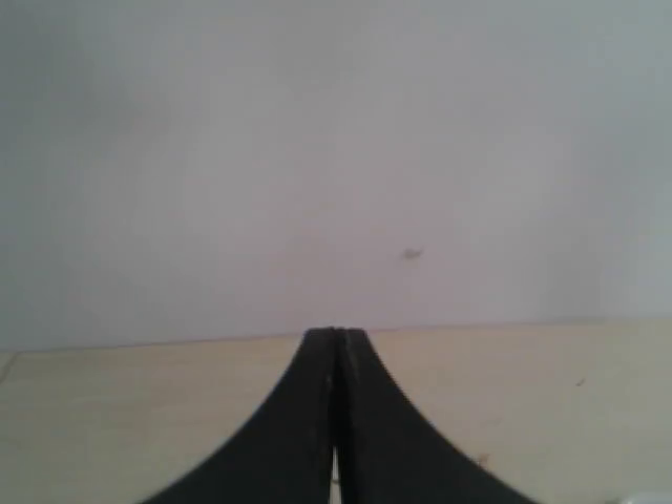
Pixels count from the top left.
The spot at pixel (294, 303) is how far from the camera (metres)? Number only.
0.652
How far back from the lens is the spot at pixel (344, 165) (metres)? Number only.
0.553
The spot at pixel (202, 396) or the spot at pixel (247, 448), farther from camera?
spot at pixel (202, 396)
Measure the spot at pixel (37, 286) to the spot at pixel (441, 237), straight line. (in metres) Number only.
0.479
